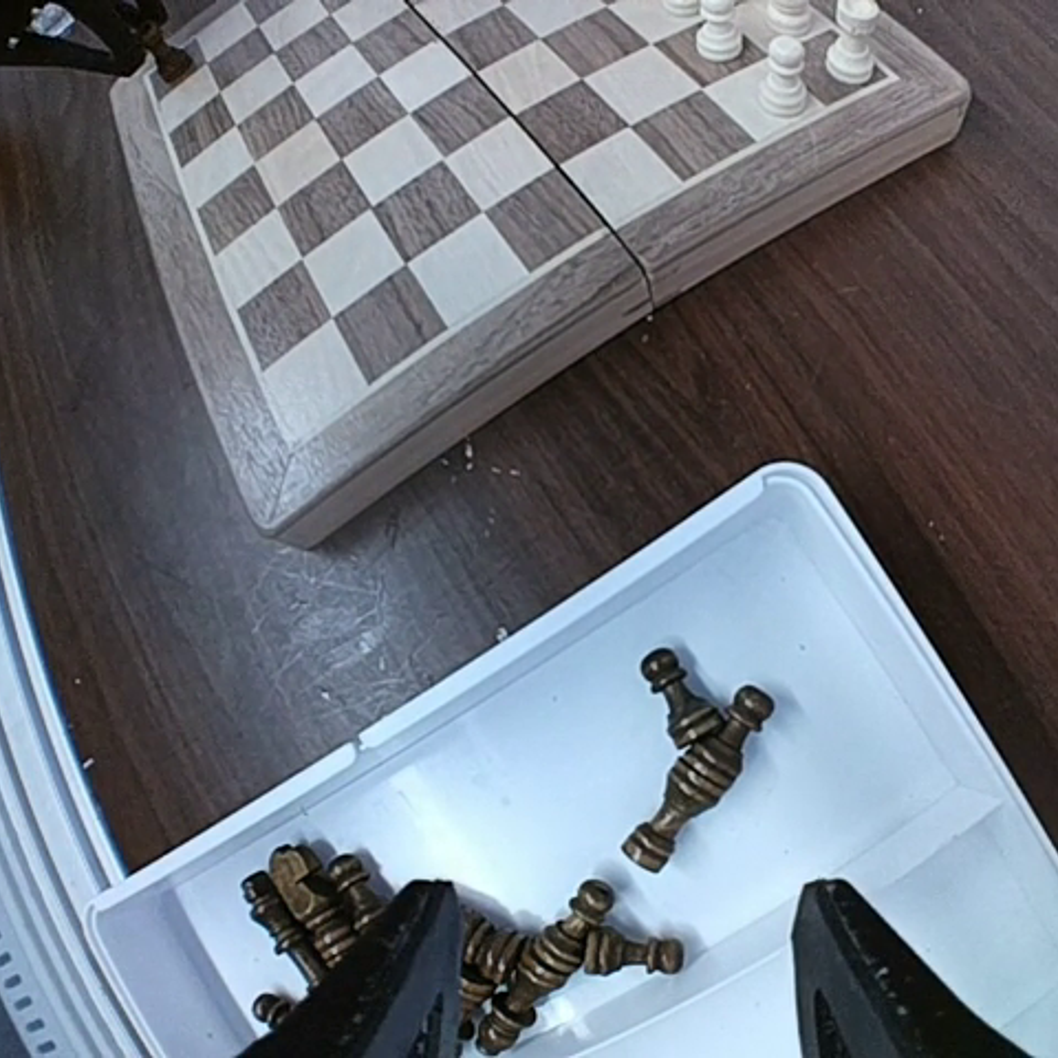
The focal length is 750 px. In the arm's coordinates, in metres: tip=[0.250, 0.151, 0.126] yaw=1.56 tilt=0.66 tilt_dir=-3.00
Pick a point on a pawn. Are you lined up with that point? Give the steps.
Pawn: at (783, 89)
Where the gripper would land if lowered vertically: (669, 815)
Offset right in the picture ~ 0.046 m
Offset up in the picture ~ 0.217 m
Picture right, in the arm's axes = (cos(yaw), sin(yaw)) = (cos(1.56), sin(1.56)) = (0.011, 1.000)
Picture up, in the arm's axes = (-sin(yaw), cos(yaw)) = (-1.000, 0.011)
Move = offset right * picture right + offset up * picture up = 0.046 * (0.011, 1.000) + 0.217 * (-1.000, 0.011) = (-0.216, 0.048) m
Goal = tip + move = (0.250, 0.151) + (-0.216, 0.048) = (0.034, 0.199) m
Length of the move = sqrt((-0.216)**2 + 0.048**2) = 0.221 m
Lined up (within 0.02 m)? 0.221 >= 0.02, so no
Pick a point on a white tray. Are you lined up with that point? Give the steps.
White tray: at (876, 783)
Where the gripper would land if lowered vertically: (669, 815)
Offset right in the picture ~ 0.059 m
Offset up in the picture ~ 0.005 m
Picture right, in the arm's axes = (cos(yaw), sin(yaw)) = (cos(1.56), sin(1.56)) = (0.011, 1.000)
Picture up, in the arm's axes = (-sin(yaw), cos(yaw)) = (-1.000, 0.011)
Move = offset right * picture right + offset up * picture up = 0.059 * (0.011, 1.000) + 0.005 * (-1.000, 0.011) = (-0.004, 0.059) m
Goal = tip + move = (0.250, 0.151) + (-0.004, 0.059) = (0.246, 0.210) m
Length of the move = sqrt((-0.004)**2 + 0.059**2) = 0.059 m
Lined up (within 0.02 m)? 0.059 >= 0.02, so no
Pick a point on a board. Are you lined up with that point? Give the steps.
Board: at (415, 203)
Where the gripper would land if lowered vertically: (669, 815)
Offset right in the picture ~ -0.078 m
Offset up in the picture ~ 0.191 m
Picture right, in the arm's axes = (cos(yaw), sin(yaw)) = (cos(1.56), sin(1.56)) = (0.011, 1.000)
Picture up, in the arm's axes = (-sin(yaw), cos(yaw)) = (-1.000, 0.011)
Move = offset right * picture right + offset up * picture up = -0.078 * (0.011, 1.000) + 0.191 * (-1.000, 0.011) = (-0.192, -0.076) m
Goal = tip + move = (0.250, 0.151) + (-0.192, -0.076) = (0.058, 0.075) m
Length of the move = sqrt((-0.192)**2 + (-0.076)**2) = 0.206 m
Lined up (within 0.02 m)? 0.206 >= 0.02, so no
